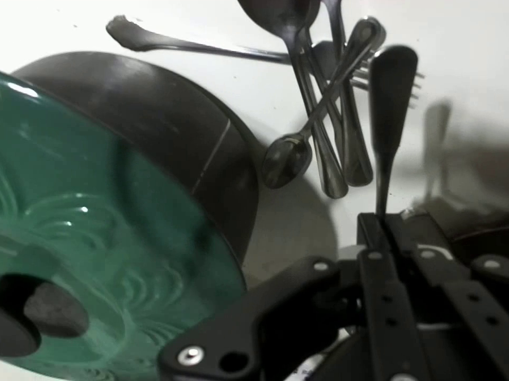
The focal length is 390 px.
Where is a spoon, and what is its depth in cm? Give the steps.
Pixel: (286, 162)
Opposite edges: (267, 186), (381, 26)
Apparent size = √((381 − 267)² + (186 − 26)²) = 196 px
Real size ≈ 13.0 cm
Depth = focal length × real size / apparent size = 390 × 13.0 / 196 = 25.9 cm
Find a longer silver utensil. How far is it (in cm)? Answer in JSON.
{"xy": [394, 61], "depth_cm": 13.3}
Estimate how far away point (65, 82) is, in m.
0.19
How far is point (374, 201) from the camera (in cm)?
29.5
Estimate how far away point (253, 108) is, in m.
0.26
